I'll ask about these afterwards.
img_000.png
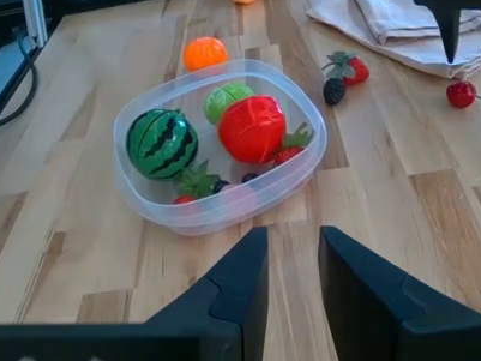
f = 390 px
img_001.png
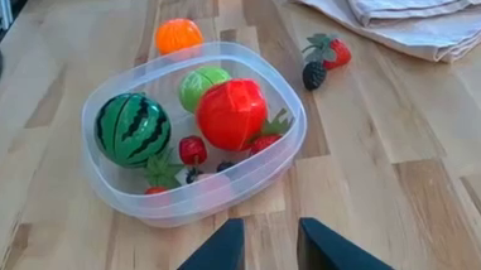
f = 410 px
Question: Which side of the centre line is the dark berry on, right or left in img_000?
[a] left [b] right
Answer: b

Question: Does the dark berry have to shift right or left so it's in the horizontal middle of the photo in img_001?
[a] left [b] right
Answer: a

